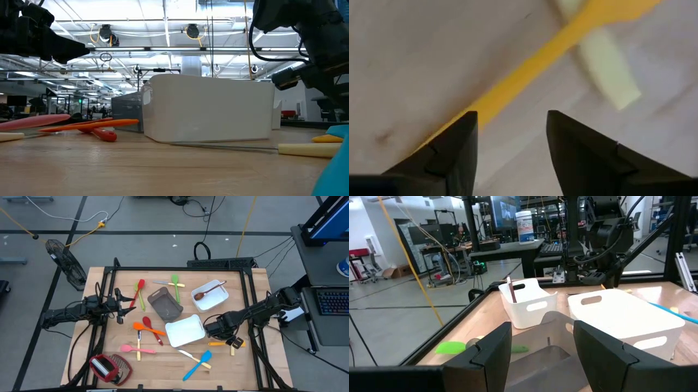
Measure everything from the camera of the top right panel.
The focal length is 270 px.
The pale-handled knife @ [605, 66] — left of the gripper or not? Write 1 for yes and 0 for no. 0
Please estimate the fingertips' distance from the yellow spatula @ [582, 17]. 7.0 cm
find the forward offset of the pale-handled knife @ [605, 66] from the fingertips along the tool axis 5.2 cm
